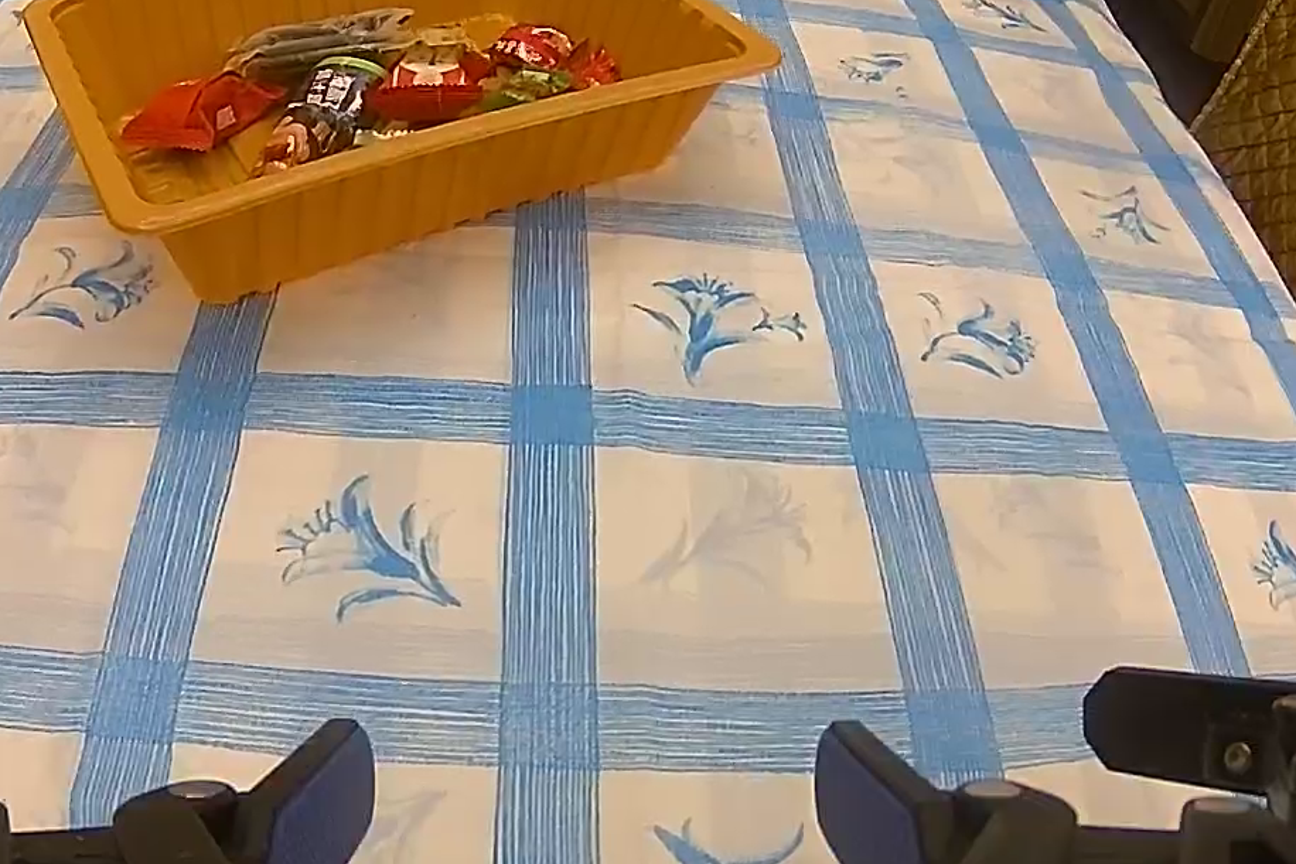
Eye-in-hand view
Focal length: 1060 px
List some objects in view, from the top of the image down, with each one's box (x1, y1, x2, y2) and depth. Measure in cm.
red snack packet: [490, 24, 576, 72]; 48.0 cm
red snack packet: [369, 48, 490, 126]; 42.0 cm
red snack packet: [122, 71, 284, 153]; 40.6 cm

